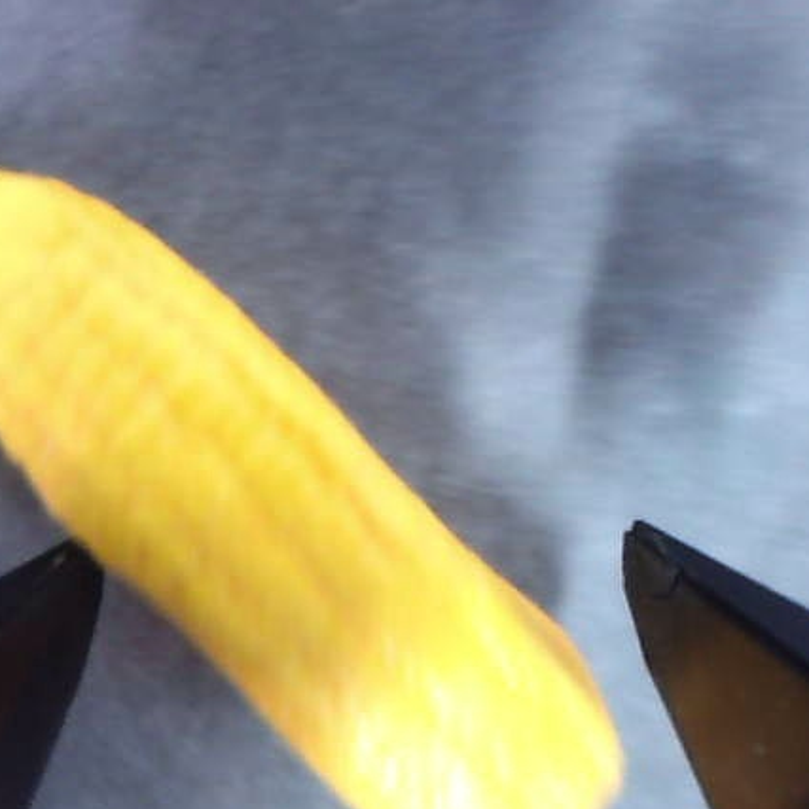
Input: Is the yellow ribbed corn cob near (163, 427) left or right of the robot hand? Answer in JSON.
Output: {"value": "left"}
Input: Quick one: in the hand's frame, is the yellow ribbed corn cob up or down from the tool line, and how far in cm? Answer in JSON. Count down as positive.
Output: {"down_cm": -2.6}
